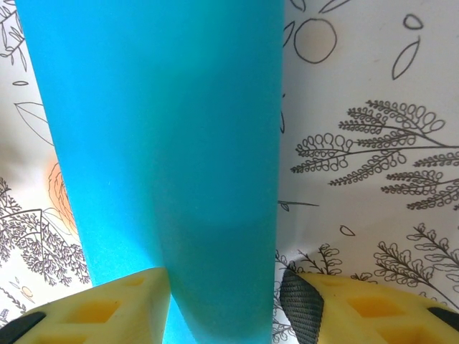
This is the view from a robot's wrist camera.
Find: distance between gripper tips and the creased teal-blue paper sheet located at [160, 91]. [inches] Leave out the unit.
2.5
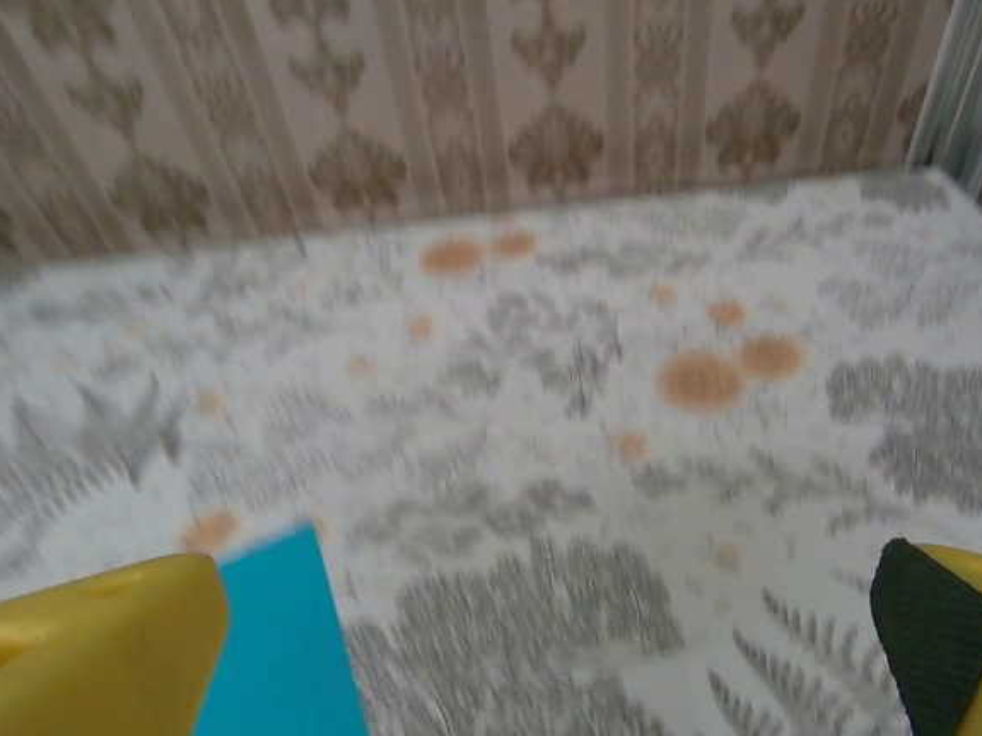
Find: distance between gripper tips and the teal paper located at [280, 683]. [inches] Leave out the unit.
7.9
